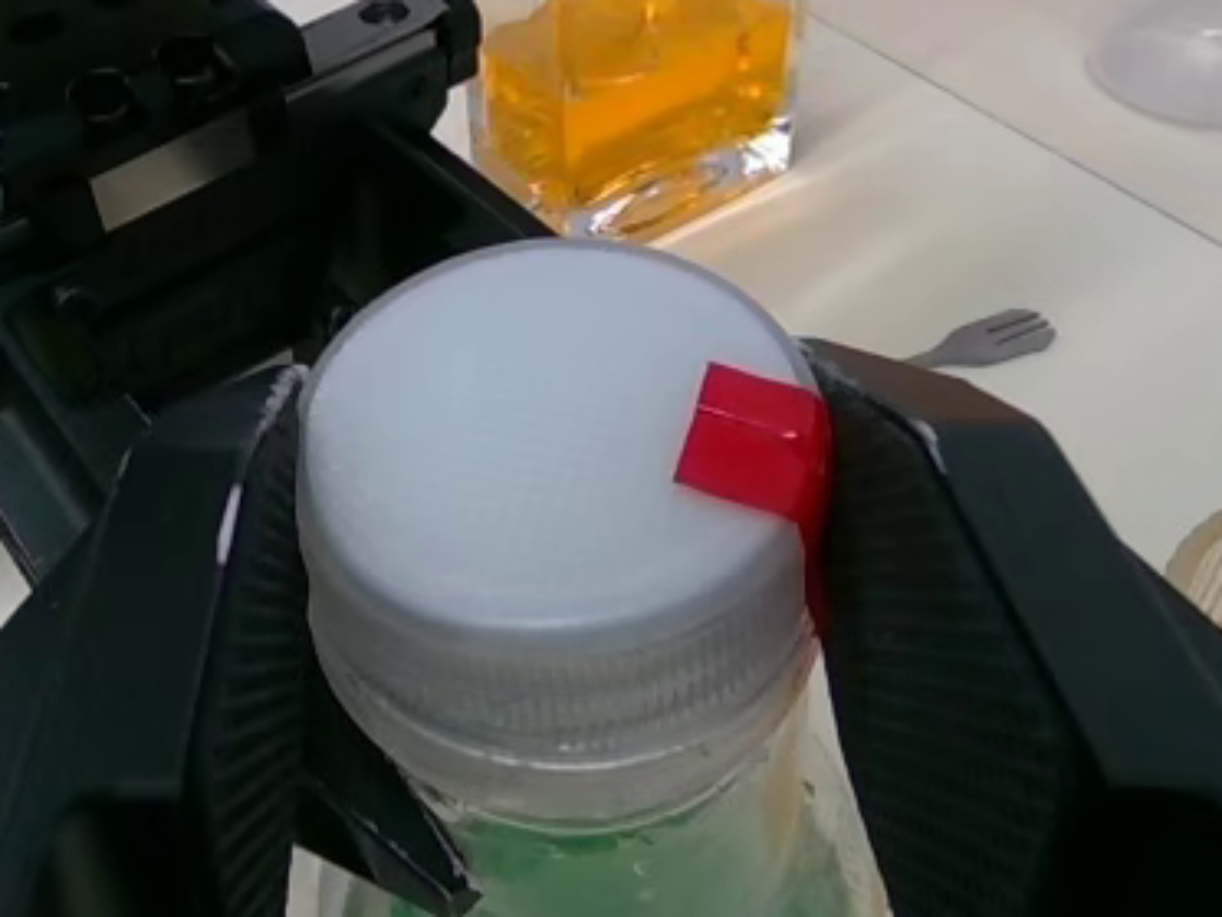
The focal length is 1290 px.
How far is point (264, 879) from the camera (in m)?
0.07
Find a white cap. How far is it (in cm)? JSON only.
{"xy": [566, 632], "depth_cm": 7.6}
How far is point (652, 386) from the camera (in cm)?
8.9
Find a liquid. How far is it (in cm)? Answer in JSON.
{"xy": [638, 90], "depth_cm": 36.6}
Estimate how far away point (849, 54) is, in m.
0.46
